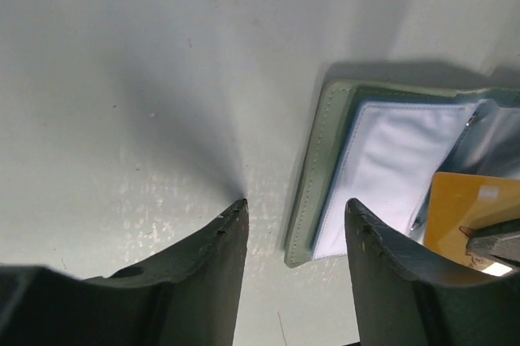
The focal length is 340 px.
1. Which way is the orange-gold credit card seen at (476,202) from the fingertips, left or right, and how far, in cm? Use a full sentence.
The side-to-side move that centers the gripper on the orange-gold credit card seen at (476,202) is 9.4cm to the right.
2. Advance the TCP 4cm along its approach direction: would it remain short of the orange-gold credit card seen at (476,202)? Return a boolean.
false
